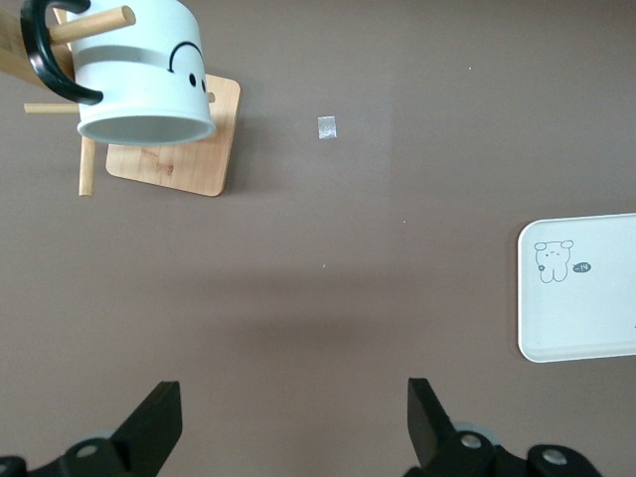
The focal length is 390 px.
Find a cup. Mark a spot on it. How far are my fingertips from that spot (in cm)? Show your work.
Where the fingertips would meet: pixel (296, 388), depth ≈ 16.4 cm
Cup: pixel (140, 91), depth ≈ 25.5 cm
Forward = object depth - fingertip depth = 25.5 - 16.4 = 9.1 cm
Right of the fingertips ≈ -11.0 cm
Down from the fingertips ≈ -16.3 cm
Straight-line distance = sqrt(forward^2 + right^2 + down^2) = sqrt(9.1^2 + (-11.0)^2 + (-16.3)^2) = 21.7 cm
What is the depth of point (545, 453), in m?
0.097
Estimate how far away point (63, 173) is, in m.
0.536
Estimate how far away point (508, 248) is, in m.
0.571
